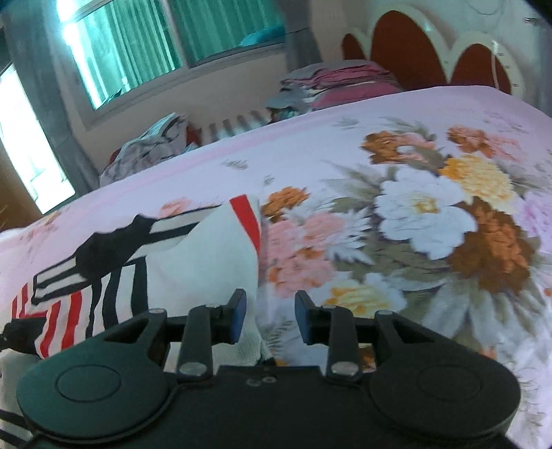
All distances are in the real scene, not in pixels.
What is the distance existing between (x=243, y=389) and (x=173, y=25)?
6.783 feet

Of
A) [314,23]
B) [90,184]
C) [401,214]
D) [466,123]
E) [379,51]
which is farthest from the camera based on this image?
[90,184]

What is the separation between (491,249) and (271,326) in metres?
0.226

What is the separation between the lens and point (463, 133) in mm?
336

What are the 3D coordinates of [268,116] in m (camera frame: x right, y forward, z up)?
(-0.018, 1.526, 0.760)

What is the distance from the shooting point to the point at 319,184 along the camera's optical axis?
1.077ft

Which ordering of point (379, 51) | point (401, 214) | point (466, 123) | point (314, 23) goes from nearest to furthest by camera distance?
point (401, 214), point (466, 123), point (379, 51), point (314, 23)

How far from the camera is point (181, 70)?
4.850 feet

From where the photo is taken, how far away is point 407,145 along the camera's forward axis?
13.70 inches

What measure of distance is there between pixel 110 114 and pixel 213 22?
3.521 feet

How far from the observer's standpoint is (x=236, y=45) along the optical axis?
1.679 meters

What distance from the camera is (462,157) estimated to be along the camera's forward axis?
293mm

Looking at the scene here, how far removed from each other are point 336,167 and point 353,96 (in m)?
0.706

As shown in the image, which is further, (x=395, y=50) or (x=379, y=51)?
(x=379, y=51)

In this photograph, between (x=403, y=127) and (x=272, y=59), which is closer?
(x=403, y=127)

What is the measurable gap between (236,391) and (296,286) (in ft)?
0.578

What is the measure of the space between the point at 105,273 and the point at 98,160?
73.39 inches

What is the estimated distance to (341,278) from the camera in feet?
0.716

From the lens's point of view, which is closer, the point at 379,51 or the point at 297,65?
the point at 379,51

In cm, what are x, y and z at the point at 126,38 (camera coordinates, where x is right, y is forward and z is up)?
(-148.2, 172.7, 202.1)

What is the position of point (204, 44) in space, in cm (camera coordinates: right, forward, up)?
(-52.7, 155.6, 149.9)

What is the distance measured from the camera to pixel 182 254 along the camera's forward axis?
0.826 ft

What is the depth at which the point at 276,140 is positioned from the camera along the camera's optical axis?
1.490 ft
